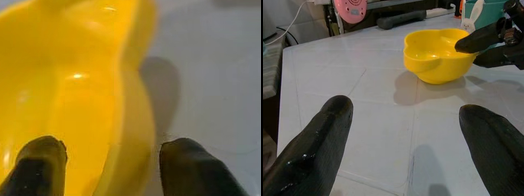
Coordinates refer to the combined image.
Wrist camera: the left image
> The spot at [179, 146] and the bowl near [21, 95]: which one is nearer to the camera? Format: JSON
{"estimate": "spot at [179, 146]"}
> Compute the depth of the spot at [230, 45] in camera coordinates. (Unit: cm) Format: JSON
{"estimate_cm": 14.7}
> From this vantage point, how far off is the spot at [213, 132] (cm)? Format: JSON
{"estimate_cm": 13.3}
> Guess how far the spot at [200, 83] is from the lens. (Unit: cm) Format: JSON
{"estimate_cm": 14.7}
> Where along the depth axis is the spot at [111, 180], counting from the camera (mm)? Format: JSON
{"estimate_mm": 90}
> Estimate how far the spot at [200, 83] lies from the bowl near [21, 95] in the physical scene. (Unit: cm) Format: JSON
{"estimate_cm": 10.5}
